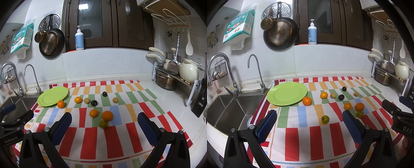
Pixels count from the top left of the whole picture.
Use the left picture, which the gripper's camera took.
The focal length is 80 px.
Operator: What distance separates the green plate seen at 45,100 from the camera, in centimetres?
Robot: ~37.5 centimetres
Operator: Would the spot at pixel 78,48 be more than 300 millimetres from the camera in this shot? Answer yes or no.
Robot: yes
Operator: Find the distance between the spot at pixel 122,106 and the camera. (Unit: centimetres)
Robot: ~34.5 centimetres
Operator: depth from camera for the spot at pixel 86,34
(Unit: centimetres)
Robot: ~48.9 centimetres
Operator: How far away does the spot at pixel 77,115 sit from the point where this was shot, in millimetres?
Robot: ~301 millimetres
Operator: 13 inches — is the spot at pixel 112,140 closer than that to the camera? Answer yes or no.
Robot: yes
